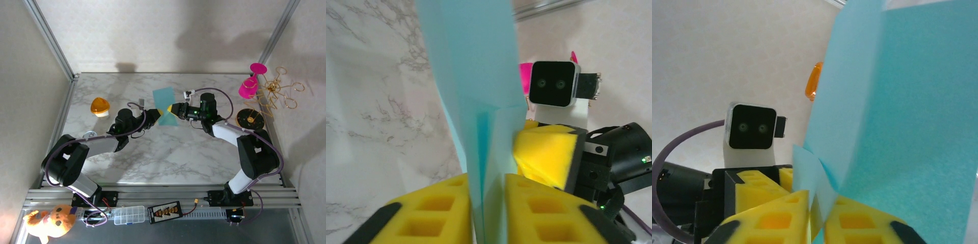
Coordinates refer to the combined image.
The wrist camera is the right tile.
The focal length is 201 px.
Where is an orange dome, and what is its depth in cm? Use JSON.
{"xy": [813, 81], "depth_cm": 43.4}
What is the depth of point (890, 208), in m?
0.123
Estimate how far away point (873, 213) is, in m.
0.070
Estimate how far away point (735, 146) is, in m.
0.183
